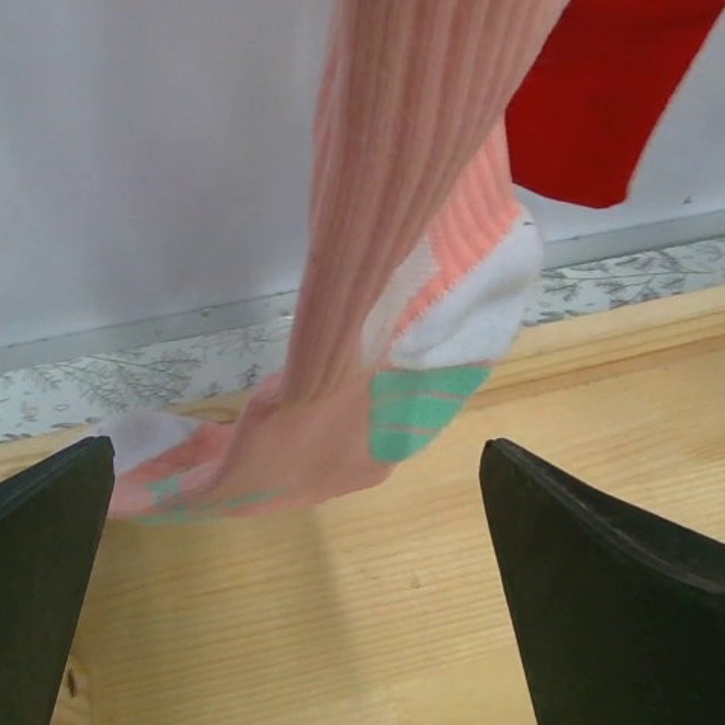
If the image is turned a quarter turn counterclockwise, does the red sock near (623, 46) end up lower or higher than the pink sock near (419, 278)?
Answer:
higher
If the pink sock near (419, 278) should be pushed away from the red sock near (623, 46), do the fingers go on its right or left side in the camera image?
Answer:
right
